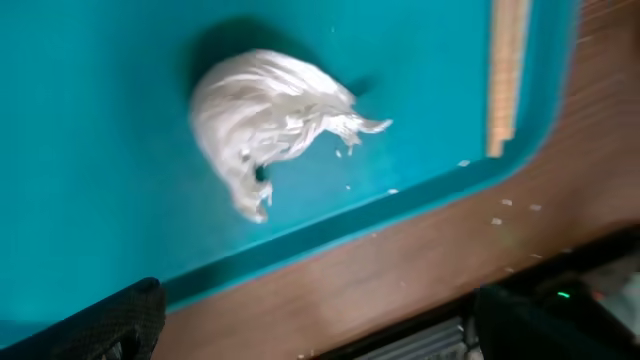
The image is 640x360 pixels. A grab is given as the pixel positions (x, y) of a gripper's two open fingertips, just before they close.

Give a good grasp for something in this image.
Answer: [[190, 66], [290, 176]]

